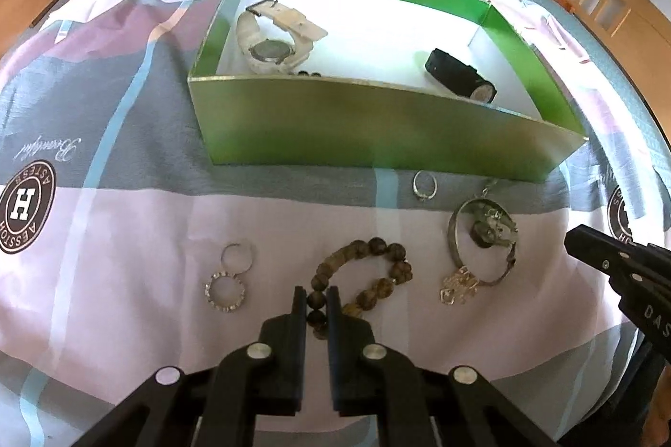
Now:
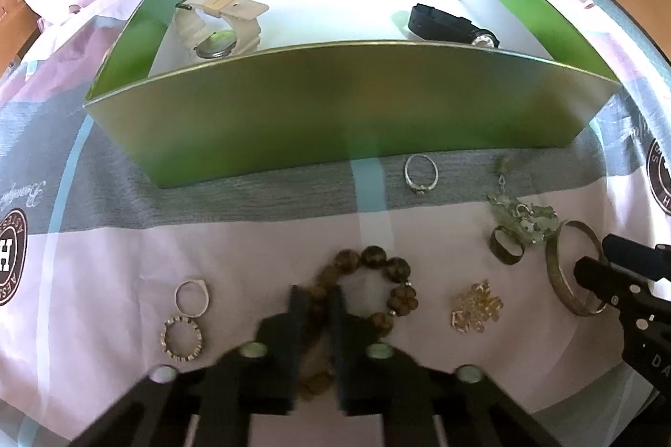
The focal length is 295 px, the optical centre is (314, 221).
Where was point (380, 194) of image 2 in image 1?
[394, 196]
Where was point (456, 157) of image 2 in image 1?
[450, 177]
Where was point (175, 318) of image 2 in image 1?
[221, 273]
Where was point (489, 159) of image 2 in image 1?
[476, 183]
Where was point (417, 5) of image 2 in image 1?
[435, 50]
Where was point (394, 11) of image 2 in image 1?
[415, 49]
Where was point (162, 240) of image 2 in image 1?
[212, 207]
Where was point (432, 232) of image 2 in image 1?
[428, 229]
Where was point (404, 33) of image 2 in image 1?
[421, 71]
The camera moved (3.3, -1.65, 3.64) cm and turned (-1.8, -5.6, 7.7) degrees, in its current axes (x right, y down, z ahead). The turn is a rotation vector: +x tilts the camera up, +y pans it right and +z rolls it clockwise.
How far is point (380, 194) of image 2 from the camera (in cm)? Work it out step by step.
Match in image 1: (394, 196)
Lens distortion: small
With the camera's turn undone = (394, 196) rotated by (1.8, 5.6, -7.7) degrees = (421, 173)
Parallax in x = 421 - 380 = 41 px
Pixels from centre = 421 - 314 = 107 px
Depth = (focal length × move right - pixels from centre × move ahead) / parallax = (295 × 3.3 - 107 × 3.64) / 41 = (973.5 - 389.48) / 41 = 584.02 / 41 = 14.2 cm
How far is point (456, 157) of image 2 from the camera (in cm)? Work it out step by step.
Match in image 1: (450, 177)
Lens distortion: too large to triangulate
Depth by eye ≈ 14.8 cm
